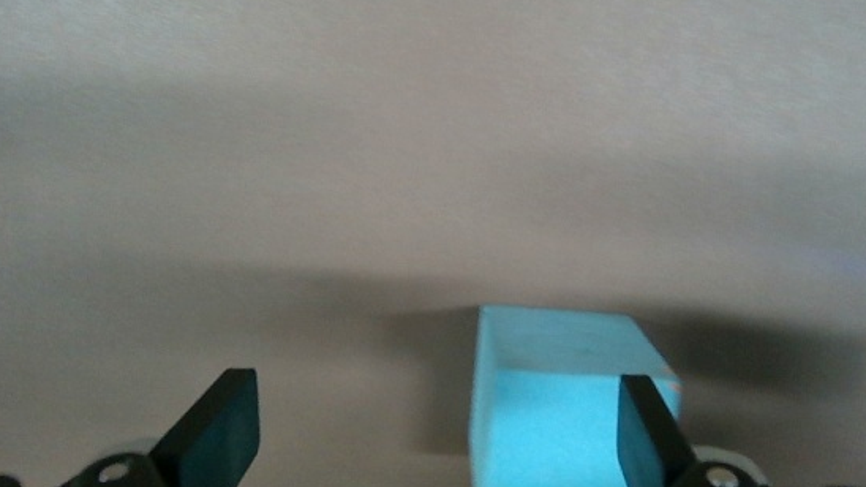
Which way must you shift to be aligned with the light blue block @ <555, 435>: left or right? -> right
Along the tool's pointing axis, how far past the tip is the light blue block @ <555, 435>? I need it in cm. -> 2.6 centimetres
